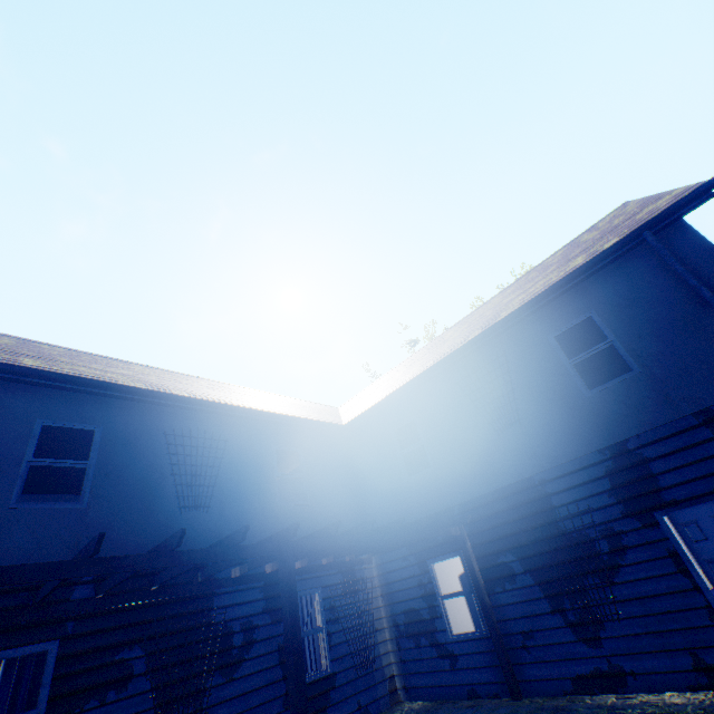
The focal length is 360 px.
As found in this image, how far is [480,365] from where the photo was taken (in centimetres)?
916

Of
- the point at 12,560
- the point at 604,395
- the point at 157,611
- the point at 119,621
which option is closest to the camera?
the point at 12,560

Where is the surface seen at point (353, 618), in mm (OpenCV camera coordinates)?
(-95, 6378, 8703)

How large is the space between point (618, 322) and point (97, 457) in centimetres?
1065

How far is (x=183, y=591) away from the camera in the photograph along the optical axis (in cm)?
668

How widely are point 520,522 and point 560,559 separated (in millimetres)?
907

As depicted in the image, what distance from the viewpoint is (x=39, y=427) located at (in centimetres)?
659

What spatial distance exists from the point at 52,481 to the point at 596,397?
14194 mm

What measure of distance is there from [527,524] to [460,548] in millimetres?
1739

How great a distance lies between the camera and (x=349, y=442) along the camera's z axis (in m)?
11.9

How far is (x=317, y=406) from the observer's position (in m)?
17.3

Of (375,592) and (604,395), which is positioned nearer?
(604,395)

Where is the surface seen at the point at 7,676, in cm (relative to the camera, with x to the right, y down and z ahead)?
(-497, 454, 507)

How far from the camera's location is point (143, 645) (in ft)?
19.5

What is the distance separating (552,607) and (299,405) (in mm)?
10644

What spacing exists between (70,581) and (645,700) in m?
9.12

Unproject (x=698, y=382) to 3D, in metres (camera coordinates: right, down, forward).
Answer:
(5.84, 0.43, 6.10)

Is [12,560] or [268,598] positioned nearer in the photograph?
[12,560]

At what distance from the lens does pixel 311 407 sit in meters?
15.6

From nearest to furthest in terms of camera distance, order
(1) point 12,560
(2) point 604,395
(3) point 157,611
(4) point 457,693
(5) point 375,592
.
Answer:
1. (1) point 12,560
2. (3) point 157,611
3. (2) point 604,395
4. (4) point 457,693
5. (5) point 375,592

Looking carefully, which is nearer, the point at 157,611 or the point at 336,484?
the point at 157,611

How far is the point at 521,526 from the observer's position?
7.50 meters

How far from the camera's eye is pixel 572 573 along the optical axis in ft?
21.8
